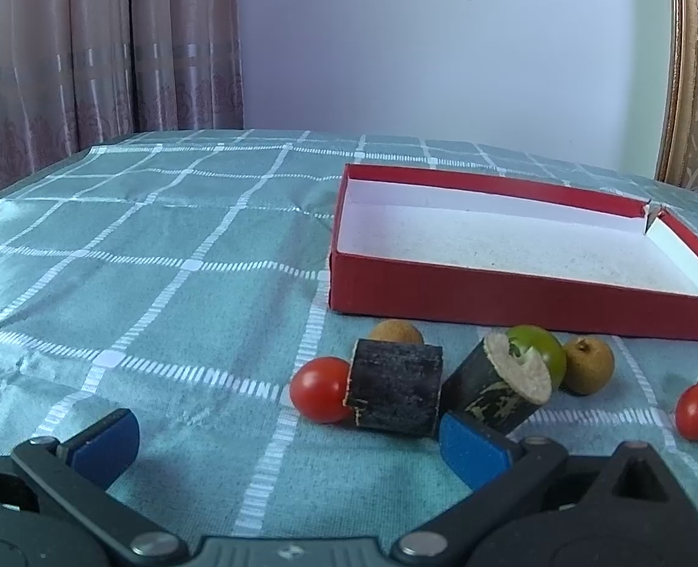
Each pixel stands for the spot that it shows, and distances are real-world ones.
d(the spot at (145,385), the spot at (515,88)) ... 118.3cm
camera range to the spot at (162,79) ... 95.6cm
est. distance the spot at (162,79) to the spot at (272,127) ... 43.4cm
depth order the spot at (330,172) vs the spot at (272,127) - farther ... the spot at (272,127)
estimated 3D distance, the spot at (577,312) to the spot at (129,500) ... 23.0cm
depth reading for the spot at (129,500) ... 12.6cm
camera depth of the spot at (577,312) ... 23.0cm
